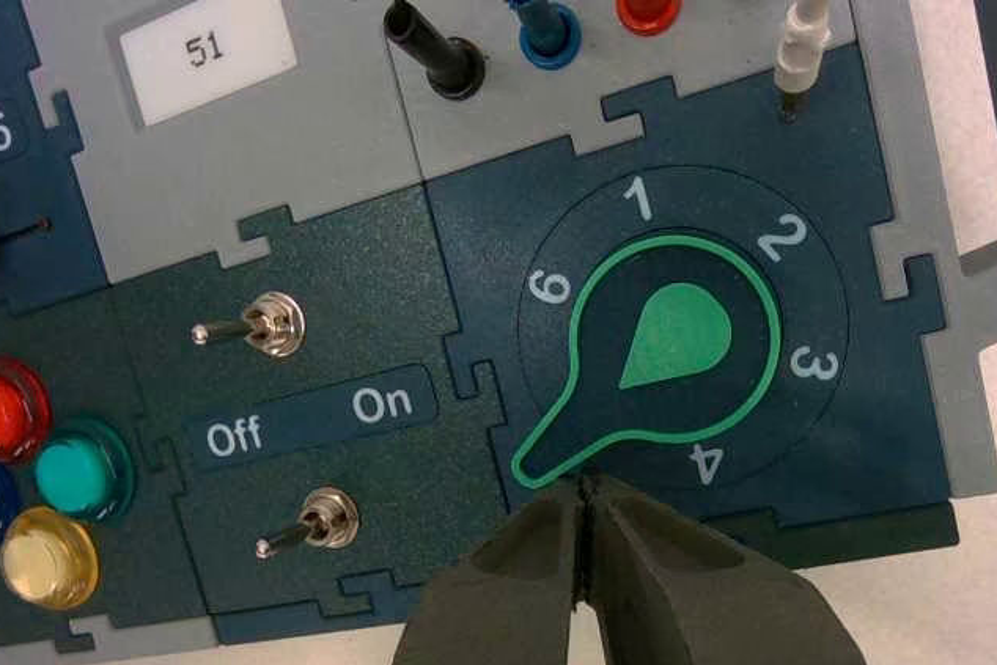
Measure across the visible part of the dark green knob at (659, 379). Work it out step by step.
Real size ≈ 4.1 cm
Edge pixels: (568, 343), (748, 414)
Apparent size = √((748 - 568)² + (414 - 343)²) = 193 px
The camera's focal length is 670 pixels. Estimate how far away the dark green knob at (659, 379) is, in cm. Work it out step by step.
Distance from the camera = focal length × real size / apparent size = 670 × 4.1 / 193 = 14.2 cm
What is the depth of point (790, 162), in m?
0.14
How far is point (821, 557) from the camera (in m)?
0.15
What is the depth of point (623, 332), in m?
0.14
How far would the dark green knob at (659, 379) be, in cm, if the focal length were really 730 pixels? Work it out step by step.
Distance from the camera = focal length × real size / apparent size = 730 × 4.1 / 193 = 15.5 cm
